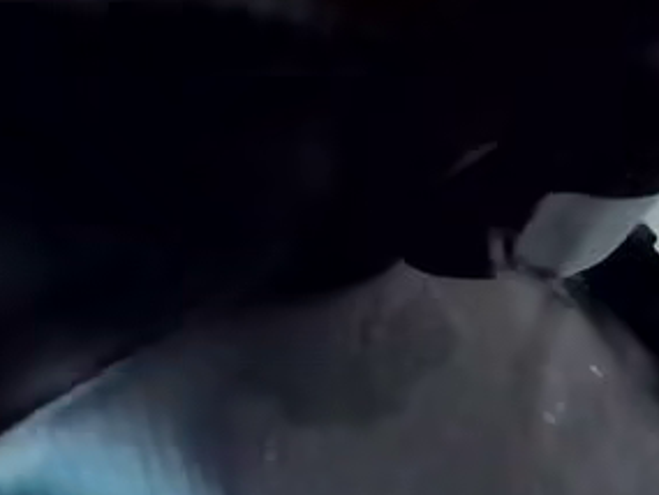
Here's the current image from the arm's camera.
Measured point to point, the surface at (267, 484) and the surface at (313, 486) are 6mm apart.
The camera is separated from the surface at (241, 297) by 84mm.
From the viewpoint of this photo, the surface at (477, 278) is 113mm away.
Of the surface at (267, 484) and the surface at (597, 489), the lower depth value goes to the surface at (267, 484).
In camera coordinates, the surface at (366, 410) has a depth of 85mm.
